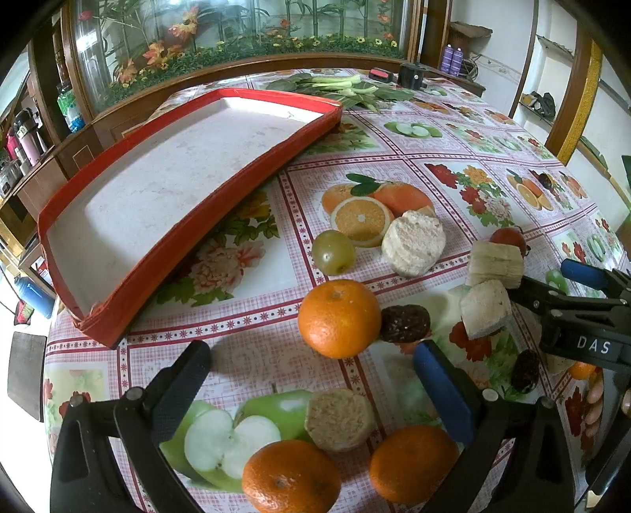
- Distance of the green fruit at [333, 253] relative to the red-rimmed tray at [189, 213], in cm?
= 7.7
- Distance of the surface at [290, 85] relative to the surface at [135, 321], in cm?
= 39.5
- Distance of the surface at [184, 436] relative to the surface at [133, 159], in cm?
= 27.5
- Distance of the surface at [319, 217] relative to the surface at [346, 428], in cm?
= 12.7
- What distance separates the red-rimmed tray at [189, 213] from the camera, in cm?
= 11.0
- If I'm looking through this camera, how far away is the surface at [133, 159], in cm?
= 19.8
